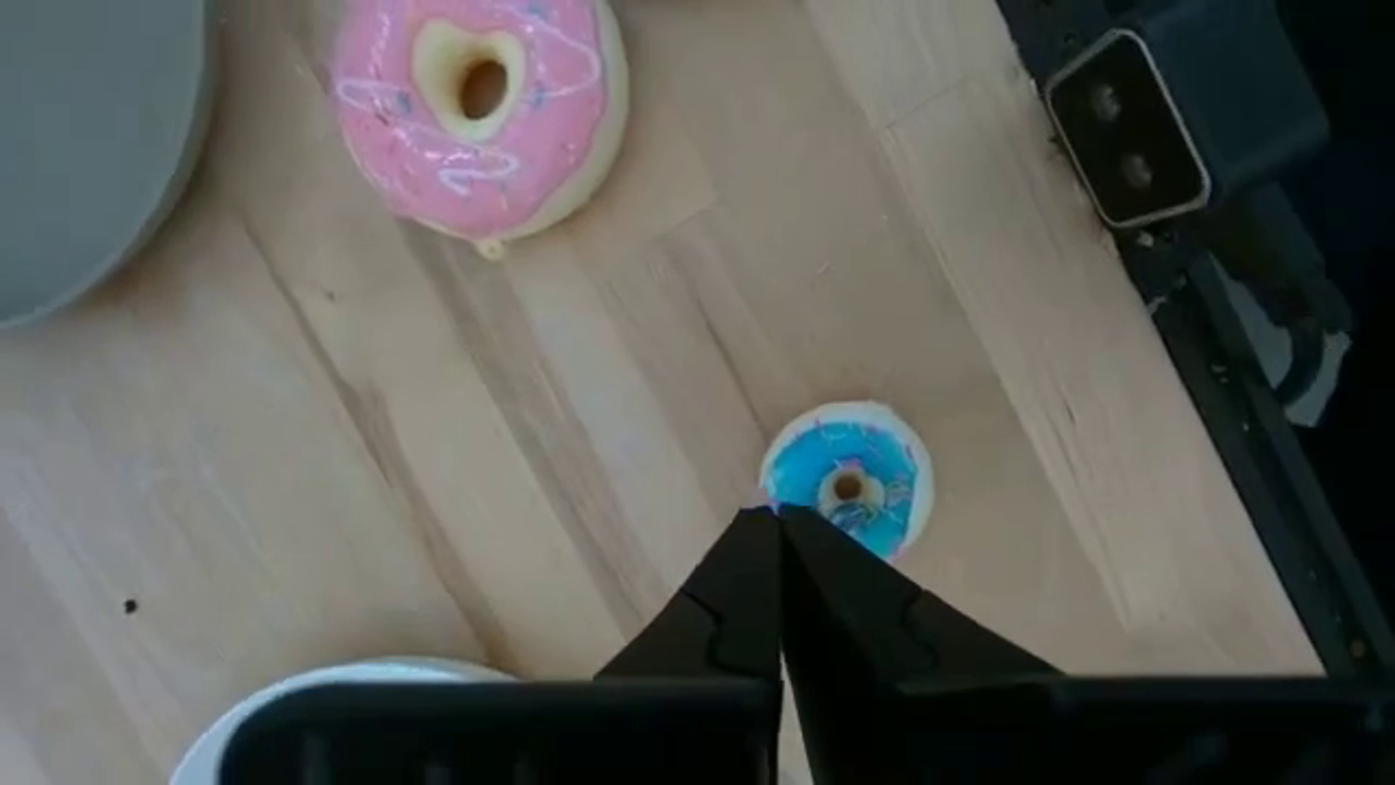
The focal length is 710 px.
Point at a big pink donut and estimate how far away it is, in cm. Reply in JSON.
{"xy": [482, 107], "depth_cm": 19.7}
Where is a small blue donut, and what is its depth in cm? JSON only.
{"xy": [846, 478], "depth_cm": 19.9}
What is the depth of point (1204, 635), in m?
0.206
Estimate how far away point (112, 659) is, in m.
0.257
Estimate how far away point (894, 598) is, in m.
0.073
